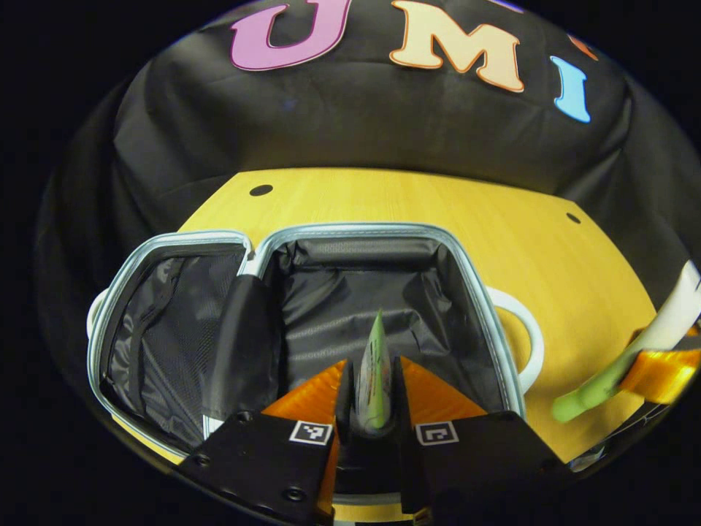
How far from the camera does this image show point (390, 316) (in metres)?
0.252

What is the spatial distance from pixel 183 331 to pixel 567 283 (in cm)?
58.2

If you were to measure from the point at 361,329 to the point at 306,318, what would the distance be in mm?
62

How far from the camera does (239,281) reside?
0.215 meters

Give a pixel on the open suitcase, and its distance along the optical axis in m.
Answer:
(377, 292), 0.274 m

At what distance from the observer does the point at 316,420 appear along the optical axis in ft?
0.237

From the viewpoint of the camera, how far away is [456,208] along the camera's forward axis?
0.422 metres

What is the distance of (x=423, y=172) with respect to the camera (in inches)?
21.40

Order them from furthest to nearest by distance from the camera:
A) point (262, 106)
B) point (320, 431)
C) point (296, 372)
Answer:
point (262, 106) > point (296, 372) > point (320, 431)

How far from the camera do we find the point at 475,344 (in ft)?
0.592

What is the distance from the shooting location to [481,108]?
363 mm

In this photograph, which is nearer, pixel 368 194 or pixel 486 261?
pixel 486 261

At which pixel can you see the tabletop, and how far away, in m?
(421,197), 0.450 m

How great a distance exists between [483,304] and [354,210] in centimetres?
29.8

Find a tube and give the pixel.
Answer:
[374,372]

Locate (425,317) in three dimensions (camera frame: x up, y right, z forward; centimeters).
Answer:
(-7.0, 8.4, 24.7)

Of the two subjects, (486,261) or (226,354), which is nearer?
(226,354)

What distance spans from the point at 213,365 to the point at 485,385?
0.757 ft

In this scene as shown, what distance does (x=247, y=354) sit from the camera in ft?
0.576

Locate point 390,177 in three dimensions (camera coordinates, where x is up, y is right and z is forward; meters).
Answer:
(0.230, 0.090, 0.515)
